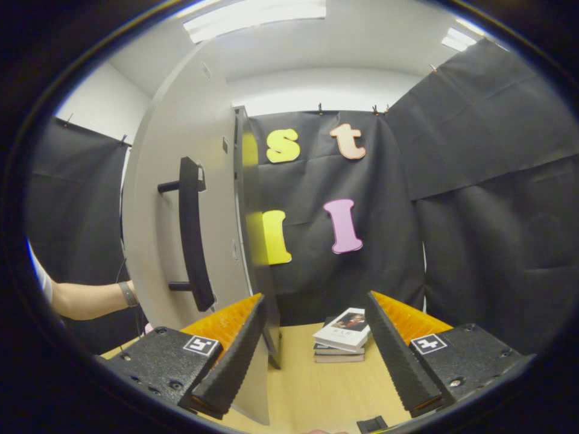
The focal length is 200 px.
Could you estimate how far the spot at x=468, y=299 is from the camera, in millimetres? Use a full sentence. The spot at x=468, y=299 has a depth from the camera of 418 mm.
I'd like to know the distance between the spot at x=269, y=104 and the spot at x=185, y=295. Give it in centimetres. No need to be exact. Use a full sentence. Between the spot at x=269, y=104 and the spot at x=185, y=295, the distance is 141 cm.
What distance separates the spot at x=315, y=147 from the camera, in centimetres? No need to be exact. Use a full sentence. From the lens, the spot at x=315, y=147 is about 101 cm away.
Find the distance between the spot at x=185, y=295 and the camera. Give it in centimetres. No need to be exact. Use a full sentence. The spot at x=185, y=295 has a depth from the camera of 16 cm.
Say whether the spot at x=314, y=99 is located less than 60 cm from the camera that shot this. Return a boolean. False
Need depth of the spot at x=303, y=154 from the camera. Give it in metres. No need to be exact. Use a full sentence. The z-distance from the camera to the spot at x=303, y=154 is 1.00 m.
